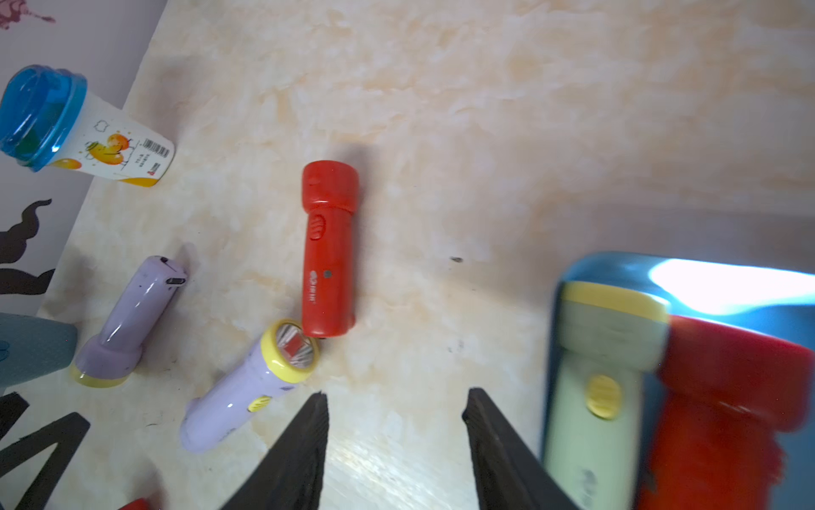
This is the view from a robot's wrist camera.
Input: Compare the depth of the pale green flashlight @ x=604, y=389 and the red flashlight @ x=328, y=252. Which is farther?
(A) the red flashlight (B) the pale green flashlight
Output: (A) the red flashlight
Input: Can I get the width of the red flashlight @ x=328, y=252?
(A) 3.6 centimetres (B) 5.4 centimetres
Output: (A) 3.6 centimetres
